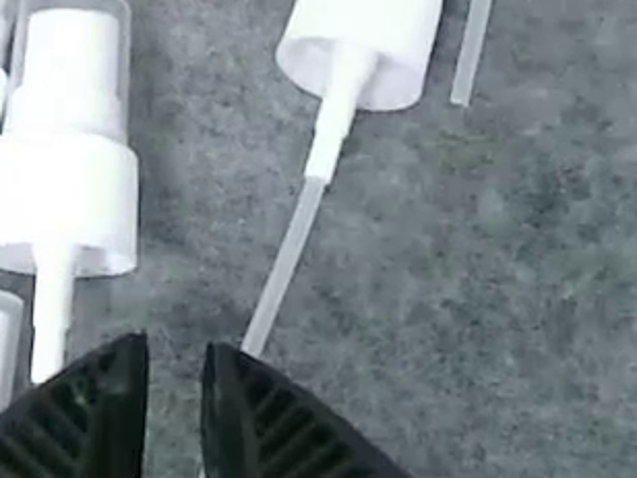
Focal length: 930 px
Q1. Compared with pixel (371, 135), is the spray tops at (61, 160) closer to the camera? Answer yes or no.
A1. yes

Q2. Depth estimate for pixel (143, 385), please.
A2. approx. 12.5 centimeters

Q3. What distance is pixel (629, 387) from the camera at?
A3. approx. 15.3 centimeters

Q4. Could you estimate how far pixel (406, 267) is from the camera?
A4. approx. 15.1 centimeters

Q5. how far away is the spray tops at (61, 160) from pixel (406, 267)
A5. approx. 5.7 centimeters

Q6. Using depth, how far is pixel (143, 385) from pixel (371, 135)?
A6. approx. 5.7 centimeters

